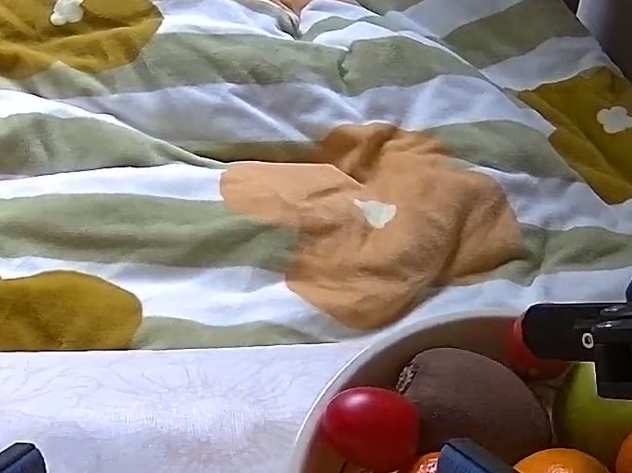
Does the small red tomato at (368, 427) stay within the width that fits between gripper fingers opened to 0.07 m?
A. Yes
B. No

A. Yes

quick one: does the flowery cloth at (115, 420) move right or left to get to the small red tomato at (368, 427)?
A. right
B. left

A. right

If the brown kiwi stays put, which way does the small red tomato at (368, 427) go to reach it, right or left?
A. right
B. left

A. right

